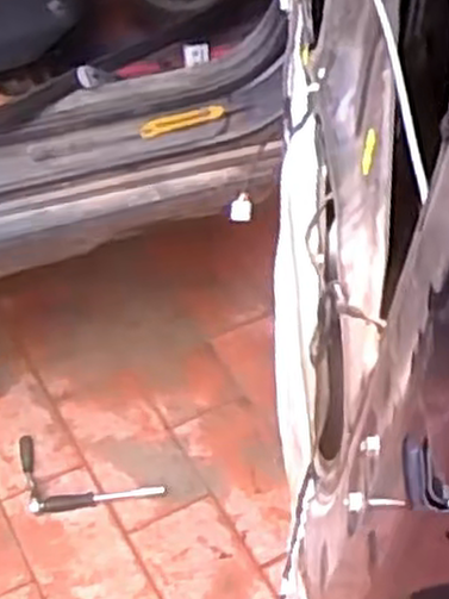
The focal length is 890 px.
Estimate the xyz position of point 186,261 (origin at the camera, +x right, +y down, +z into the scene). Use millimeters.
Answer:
(-74, -71, 1743)

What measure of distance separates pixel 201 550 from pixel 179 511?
0.257 feet

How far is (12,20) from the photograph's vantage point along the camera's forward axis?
52.91 inches

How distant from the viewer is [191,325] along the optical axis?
165.5 cm

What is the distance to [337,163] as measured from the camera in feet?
2.291

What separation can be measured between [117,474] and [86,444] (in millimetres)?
85

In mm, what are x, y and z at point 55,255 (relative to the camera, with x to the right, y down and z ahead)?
(-254, -64, 1358)

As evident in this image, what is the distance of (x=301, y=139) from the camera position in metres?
0.982

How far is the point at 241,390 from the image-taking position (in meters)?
1.557

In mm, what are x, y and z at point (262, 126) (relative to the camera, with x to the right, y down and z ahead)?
(58, -259, 1385)

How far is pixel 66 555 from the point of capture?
53.30 inches

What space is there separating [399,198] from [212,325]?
1107 mm

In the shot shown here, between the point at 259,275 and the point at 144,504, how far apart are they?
508 mm

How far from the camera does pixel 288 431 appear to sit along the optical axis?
2.866 feet

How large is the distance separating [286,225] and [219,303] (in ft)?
2.434

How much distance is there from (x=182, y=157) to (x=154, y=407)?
1.477 ft

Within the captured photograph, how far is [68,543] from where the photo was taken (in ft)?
4.493

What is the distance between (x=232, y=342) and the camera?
63.99 inches
